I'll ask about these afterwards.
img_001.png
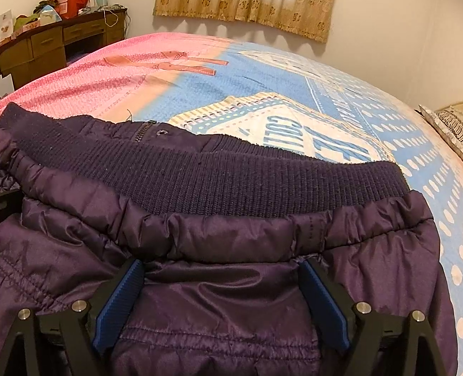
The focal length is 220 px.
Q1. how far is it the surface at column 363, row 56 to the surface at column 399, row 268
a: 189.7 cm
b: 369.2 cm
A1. a

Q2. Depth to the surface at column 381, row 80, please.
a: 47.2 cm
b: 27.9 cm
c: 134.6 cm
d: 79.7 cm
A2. c

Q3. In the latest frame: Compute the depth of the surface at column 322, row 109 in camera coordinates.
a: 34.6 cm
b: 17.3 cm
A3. a

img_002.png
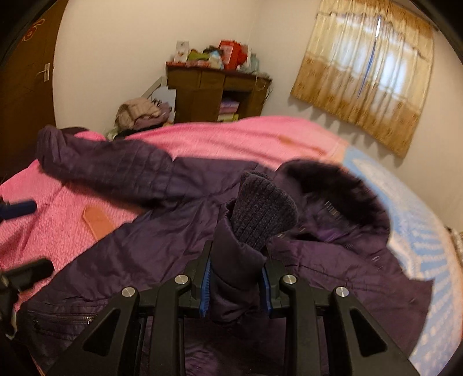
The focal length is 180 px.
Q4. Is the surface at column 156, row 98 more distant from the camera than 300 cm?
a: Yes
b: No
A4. b

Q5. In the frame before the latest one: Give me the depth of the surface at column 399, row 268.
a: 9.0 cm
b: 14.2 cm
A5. a

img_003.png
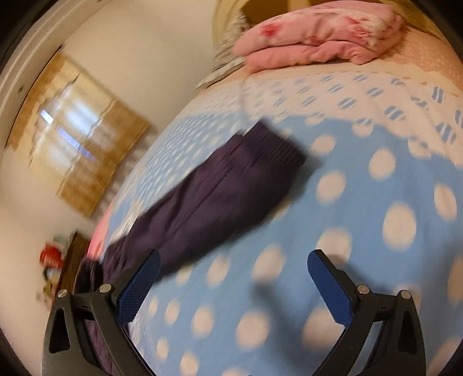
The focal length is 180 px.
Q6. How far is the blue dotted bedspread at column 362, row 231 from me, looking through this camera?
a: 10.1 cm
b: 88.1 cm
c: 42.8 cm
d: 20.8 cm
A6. a

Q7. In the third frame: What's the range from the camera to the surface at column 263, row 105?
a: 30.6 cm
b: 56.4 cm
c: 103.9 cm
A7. a

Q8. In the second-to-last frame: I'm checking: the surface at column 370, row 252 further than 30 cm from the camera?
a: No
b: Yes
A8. a

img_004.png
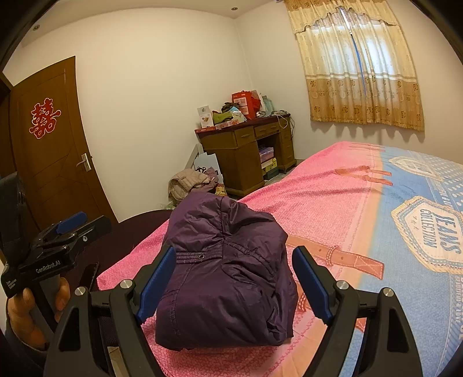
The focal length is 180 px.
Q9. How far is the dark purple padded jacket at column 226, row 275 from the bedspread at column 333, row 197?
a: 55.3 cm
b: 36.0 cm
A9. b

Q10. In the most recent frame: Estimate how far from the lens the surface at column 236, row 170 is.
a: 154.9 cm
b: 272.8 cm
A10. a

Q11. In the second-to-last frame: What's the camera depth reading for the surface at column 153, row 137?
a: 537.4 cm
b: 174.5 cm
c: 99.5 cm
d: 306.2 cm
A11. b

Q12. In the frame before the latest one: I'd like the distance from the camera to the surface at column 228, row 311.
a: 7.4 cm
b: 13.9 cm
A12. b

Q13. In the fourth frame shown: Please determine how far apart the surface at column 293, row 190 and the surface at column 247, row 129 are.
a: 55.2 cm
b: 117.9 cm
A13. b

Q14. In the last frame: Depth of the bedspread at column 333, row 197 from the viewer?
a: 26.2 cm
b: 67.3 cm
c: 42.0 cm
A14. c

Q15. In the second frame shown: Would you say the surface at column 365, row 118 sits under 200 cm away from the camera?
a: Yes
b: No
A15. a

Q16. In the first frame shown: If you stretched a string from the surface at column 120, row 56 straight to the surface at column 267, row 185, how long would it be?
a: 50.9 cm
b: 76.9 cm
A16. a

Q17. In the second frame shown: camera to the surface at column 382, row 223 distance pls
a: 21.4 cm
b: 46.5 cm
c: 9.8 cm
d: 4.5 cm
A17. a

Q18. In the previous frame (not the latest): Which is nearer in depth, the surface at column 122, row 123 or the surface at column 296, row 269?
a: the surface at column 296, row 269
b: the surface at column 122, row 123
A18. a

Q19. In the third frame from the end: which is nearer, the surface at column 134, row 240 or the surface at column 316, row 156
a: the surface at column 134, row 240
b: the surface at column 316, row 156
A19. a

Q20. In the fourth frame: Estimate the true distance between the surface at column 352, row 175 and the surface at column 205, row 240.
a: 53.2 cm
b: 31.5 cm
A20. a

